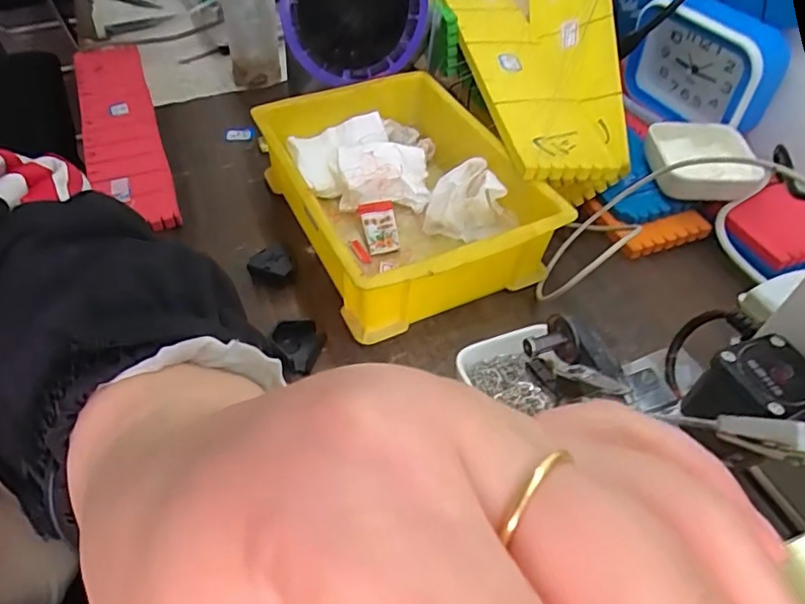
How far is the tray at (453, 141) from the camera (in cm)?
49.2
